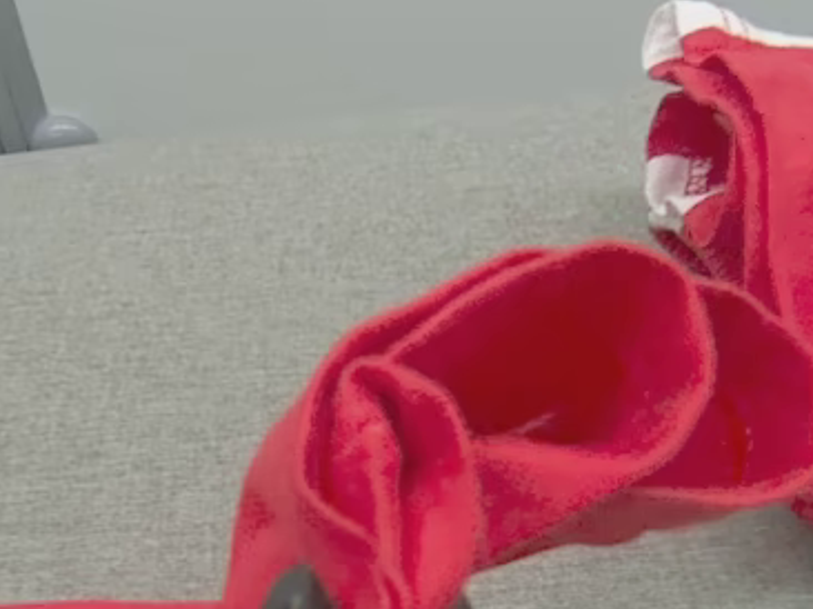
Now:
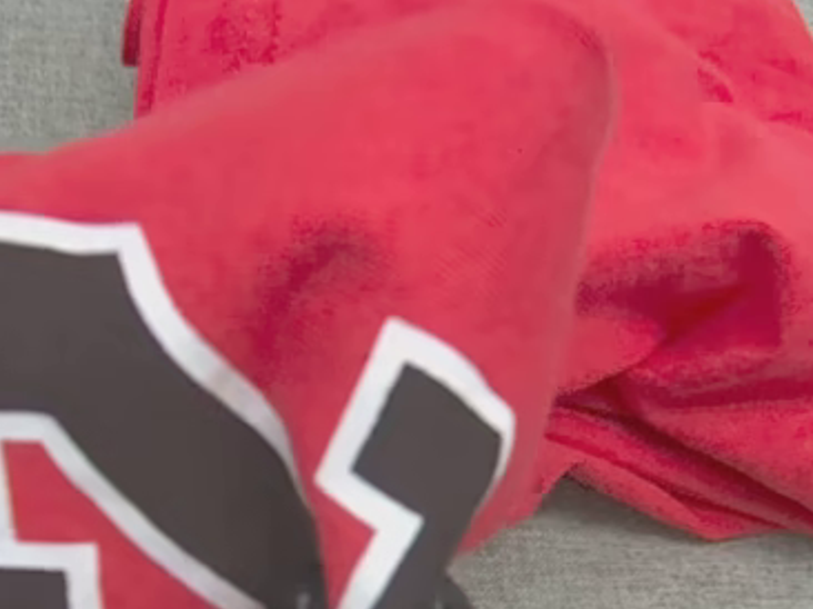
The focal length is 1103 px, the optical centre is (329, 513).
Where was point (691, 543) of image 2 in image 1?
out of view
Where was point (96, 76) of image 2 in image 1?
hidden
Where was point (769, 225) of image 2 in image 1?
out of view
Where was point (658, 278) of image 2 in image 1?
out of view
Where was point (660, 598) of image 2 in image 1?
out of view
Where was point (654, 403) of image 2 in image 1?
out of view
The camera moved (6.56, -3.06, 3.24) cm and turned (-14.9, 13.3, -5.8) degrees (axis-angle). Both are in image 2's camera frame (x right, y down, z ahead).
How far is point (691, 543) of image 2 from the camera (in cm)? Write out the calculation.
Match in image 1: out of view, so can't triangulate
Estimated depth ~ 21.1 cm
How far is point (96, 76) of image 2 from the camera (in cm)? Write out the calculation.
Match in image 1: hidden, so can't triangulate
Estimated depth ~ 23.4 cm
